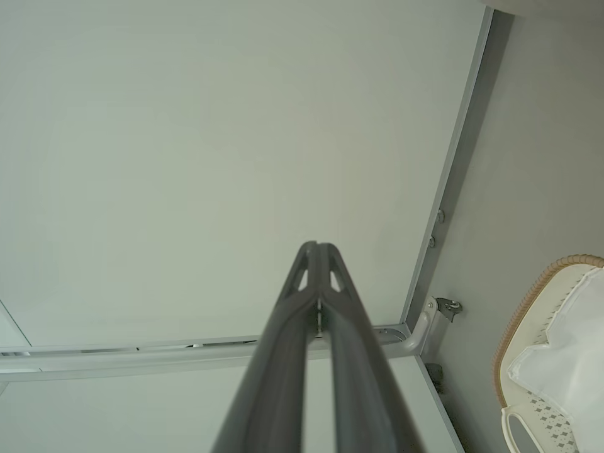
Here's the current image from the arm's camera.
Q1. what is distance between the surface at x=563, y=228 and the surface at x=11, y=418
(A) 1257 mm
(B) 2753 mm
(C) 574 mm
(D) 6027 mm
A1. A

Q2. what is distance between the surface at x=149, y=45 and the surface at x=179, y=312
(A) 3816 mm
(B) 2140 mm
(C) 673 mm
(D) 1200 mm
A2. C

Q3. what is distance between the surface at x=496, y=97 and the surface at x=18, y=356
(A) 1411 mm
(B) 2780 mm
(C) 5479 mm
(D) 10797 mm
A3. A

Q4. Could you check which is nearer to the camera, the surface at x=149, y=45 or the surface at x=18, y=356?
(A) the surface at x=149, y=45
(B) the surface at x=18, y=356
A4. A

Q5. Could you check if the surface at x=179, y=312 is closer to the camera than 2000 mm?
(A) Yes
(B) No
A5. A

